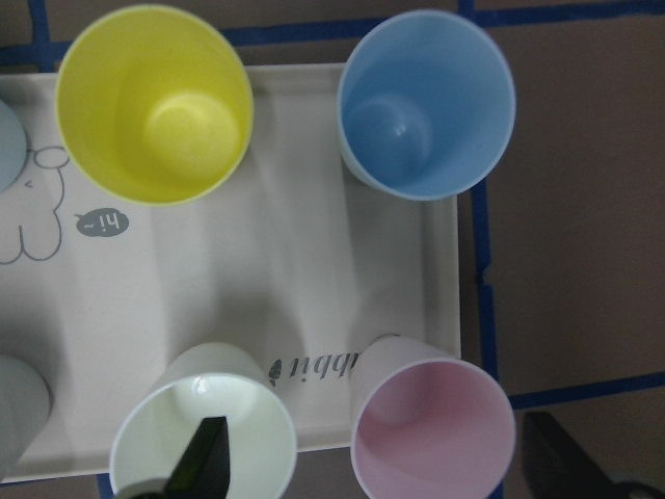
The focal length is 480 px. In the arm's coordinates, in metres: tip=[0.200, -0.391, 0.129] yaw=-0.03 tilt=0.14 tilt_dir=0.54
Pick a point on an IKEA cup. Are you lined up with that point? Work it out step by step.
IKEA cup: at (156, 103)
Spot straight below the gripper: (333, 338)
Error right in the picture ≈ -0.092 m
Error up in the picture ≈ 0.132 m
Picture right, in the arm's axes = (cos(yaw), sin(yaw)) = (cos(-0.03), sin(-0.03)) = (1.000, -0.030)
Picture up, in the arm's axes = (-sin(yaw), cos(yaw)) = (0.030, 1.000)
Move = error right · picture right + error up · picture up = -0.092 · (1.000, -0.030) + 0.132 · (0.030, 1.000) = (-0.088, 0.135) m
New position = tip + move = (0.200, -0.391) + (-0.088, 0.135) = (0.112, -0.256) m
Distance to move = √((-0.088)² + 0.135²) = 0.161 m
Lined up (within 0.02 m)? 0.161 ≥ 0.02, so no
